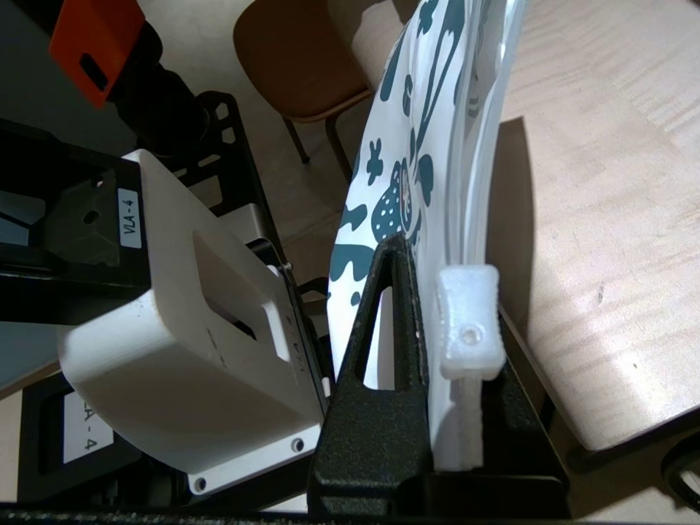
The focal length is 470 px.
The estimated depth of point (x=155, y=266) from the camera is 24 cm.
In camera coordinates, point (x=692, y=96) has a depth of 28 cm.
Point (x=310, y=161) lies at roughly 151 cm from the camera.
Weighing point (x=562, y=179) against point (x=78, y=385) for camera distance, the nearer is point (x=78, y=385).
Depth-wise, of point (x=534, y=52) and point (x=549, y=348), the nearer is point (x=549, y=348).
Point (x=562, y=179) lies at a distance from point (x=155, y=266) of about 24 cm.
